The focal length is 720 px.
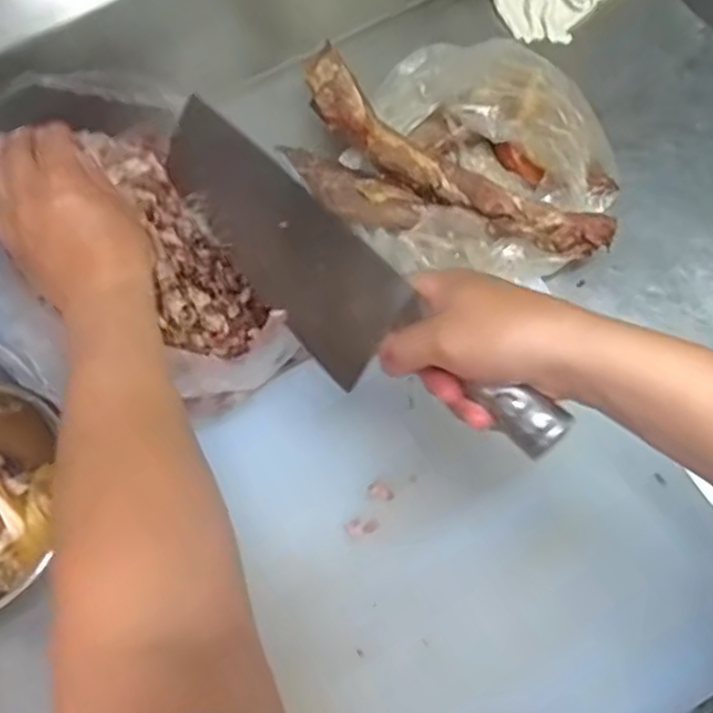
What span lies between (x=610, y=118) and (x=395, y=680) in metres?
0.544

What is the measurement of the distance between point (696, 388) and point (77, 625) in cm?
28.7

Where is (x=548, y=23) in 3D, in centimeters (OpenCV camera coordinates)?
(19.6, -34.0, 72.0)

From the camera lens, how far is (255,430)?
1.786 ft

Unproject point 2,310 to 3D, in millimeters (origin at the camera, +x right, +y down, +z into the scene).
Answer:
(-229, -30, 476)

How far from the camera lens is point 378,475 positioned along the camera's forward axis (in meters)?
0.533

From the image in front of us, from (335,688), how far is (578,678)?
6.57 inches

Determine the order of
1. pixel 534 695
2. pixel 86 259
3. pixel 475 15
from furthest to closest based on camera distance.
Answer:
pixel 475 15, pixel 534 695, pixel 86 259

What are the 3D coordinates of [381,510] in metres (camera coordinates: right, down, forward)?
(0.019, 0.112, 0.526)

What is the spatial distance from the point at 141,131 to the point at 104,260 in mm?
281

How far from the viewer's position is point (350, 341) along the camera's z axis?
17.76 inches

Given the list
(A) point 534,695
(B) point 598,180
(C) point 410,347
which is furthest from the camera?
(B) point 598,180

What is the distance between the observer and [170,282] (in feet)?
1.844

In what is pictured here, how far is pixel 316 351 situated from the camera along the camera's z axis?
46.1cm

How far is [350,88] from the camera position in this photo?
635 millimetres

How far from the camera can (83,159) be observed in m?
0.486

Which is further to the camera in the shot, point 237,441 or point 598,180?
point 598,180

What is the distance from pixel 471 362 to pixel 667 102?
1.561ft

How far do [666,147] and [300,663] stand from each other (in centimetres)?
54.9

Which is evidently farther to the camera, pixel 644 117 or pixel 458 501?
pixel 644 117

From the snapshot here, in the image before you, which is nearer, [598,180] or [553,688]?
[553,688]

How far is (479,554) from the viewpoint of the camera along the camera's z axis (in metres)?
0.516

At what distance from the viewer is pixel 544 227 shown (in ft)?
1.907
